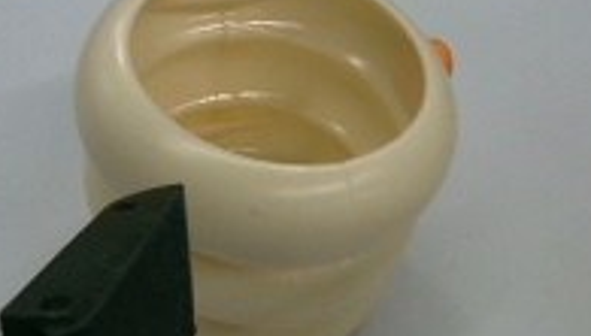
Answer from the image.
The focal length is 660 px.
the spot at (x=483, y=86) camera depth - 33.9 cm
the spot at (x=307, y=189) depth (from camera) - 15.1 cm
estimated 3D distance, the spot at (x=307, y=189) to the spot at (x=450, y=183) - 16.2 cm
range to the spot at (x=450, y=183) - 29.8 cm
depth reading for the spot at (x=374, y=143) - 22.0 cm
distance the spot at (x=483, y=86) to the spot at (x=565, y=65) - 5.8 cm
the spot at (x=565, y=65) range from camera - 35.8 cm
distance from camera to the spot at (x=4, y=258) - 23.4 cm
